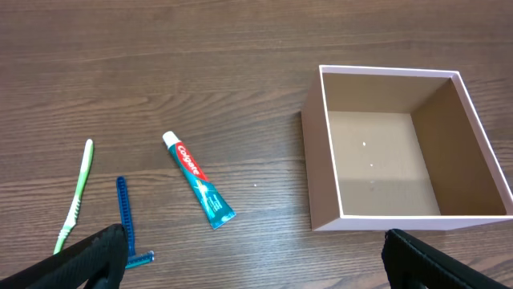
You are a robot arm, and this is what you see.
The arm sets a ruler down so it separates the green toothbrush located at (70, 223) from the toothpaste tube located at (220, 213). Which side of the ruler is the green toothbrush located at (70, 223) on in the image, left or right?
left

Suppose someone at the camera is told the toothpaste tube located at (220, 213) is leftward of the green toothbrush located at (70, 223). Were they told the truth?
no

